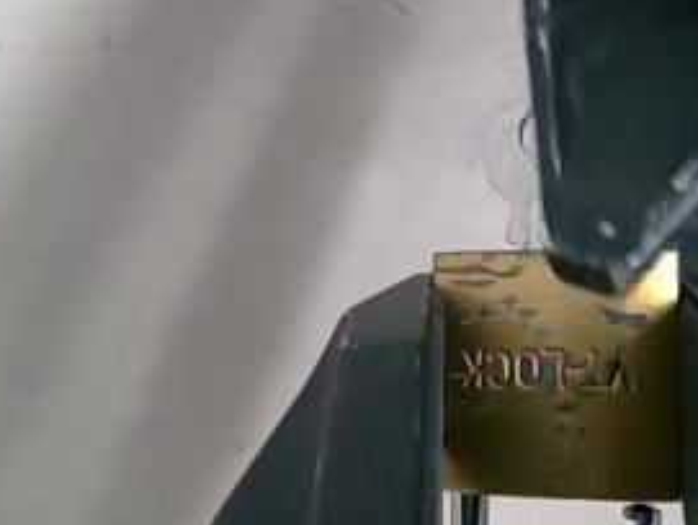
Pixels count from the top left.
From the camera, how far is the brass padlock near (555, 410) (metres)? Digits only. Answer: 0.088
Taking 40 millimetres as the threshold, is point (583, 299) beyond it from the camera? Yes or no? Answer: Yes.
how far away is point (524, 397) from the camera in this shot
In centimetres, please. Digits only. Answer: 9.0
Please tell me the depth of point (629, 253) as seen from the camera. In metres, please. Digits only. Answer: 0.070
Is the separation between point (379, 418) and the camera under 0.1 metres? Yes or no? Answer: Yes.
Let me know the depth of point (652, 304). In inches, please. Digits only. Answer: 3.5
